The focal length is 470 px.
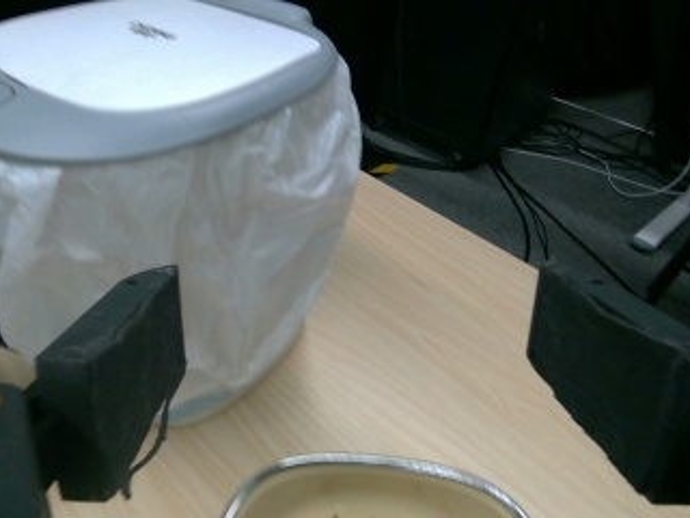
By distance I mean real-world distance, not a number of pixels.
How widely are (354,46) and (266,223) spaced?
5.088ft

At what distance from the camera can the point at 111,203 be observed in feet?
0.626

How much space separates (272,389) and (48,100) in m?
0.266

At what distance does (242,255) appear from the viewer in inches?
9.71

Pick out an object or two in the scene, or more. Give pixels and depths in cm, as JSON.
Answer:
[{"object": "bag", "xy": [190, 236], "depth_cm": 21.8}, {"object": "bin lid", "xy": [126, 59], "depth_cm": 23.2}]

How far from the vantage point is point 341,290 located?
1.549 feet

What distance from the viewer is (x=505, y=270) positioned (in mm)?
518

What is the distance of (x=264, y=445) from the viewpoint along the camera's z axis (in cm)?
34.6

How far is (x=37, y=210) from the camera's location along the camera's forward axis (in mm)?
184

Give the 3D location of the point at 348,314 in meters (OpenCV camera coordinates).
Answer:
(0.002, 0.053, 0.451)

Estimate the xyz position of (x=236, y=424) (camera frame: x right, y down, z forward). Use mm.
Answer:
(-84, 127, 356)

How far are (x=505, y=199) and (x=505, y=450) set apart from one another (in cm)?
149.8

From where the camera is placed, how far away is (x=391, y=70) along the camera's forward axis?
1.788 metres

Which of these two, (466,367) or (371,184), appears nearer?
(466,367)

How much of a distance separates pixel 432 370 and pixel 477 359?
0.045 m

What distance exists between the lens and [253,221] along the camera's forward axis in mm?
242

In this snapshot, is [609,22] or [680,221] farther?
[609,22]

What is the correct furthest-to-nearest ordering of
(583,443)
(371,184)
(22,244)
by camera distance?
(371,184)
(583,443)
(22,244)
